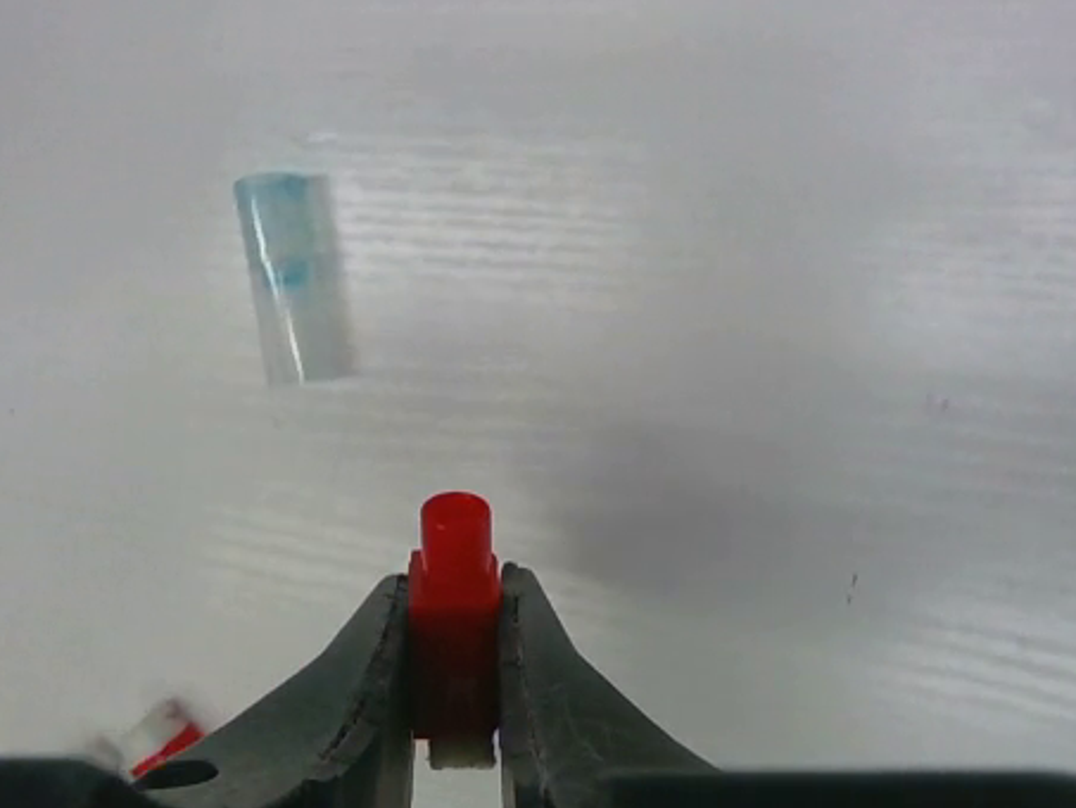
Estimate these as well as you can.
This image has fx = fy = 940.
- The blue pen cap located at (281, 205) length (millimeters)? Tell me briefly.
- Best guess, 41 millimeters.
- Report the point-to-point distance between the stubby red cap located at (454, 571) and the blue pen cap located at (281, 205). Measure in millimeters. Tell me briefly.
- Best guess: 97 millimeters.
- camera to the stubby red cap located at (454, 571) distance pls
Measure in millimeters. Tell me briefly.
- Estimated at 123 millimeters.
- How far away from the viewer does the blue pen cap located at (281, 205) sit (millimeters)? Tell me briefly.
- I'd say 184 millimeters.
